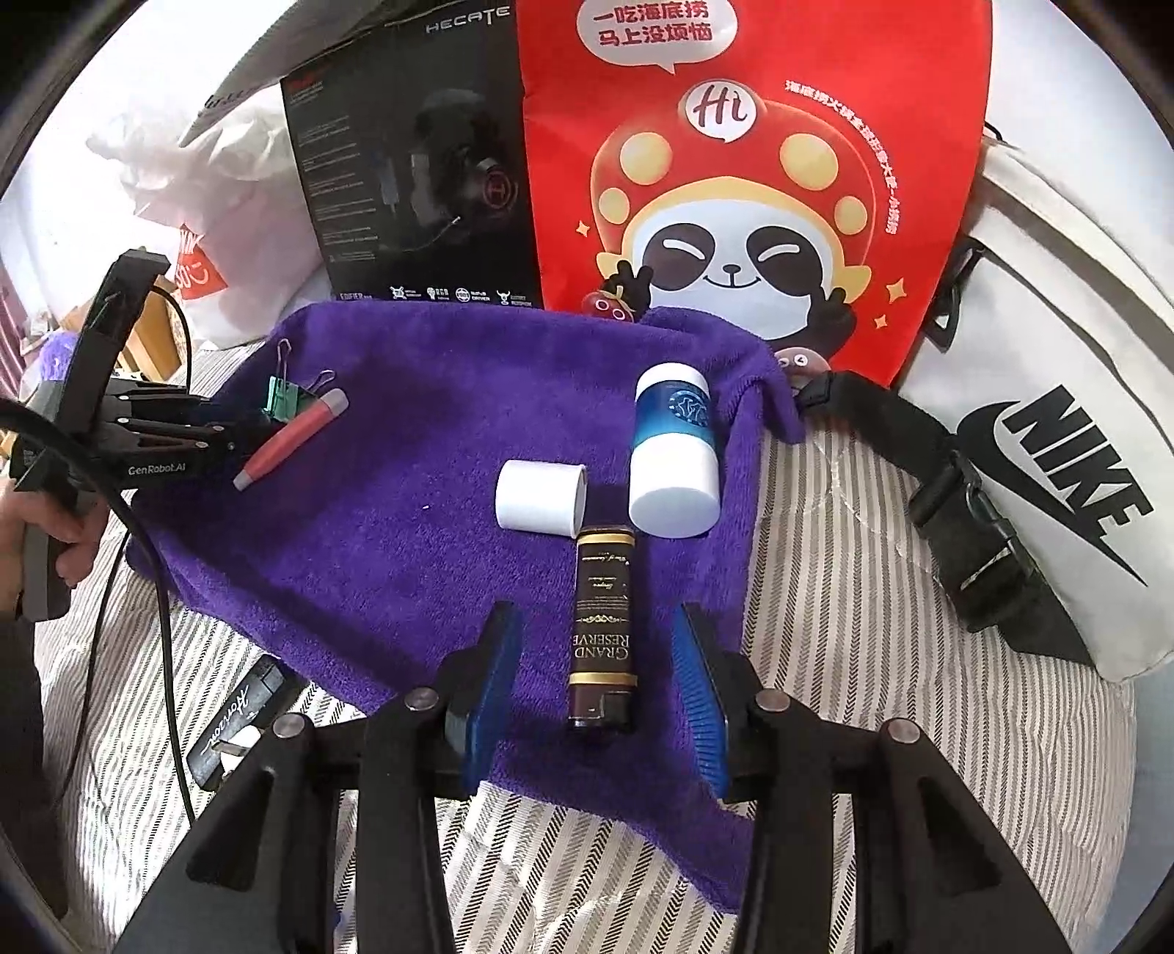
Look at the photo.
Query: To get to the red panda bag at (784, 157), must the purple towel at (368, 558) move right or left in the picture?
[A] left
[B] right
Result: [B]
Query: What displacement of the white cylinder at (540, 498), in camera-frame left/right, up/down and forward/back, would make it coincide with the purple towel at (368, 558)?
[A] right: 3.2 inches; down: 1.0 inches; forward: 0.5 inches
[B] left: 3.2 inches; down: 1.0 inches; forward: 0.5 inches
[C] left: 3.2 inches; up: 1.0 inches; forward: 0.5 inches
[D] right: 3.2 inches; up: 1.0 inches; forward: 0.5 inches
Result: [B]
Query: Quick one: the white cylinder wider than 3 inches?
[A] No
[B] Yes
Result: [A]
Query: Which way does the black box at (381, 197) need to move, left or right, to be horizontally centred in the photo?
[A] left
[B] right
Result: [B]
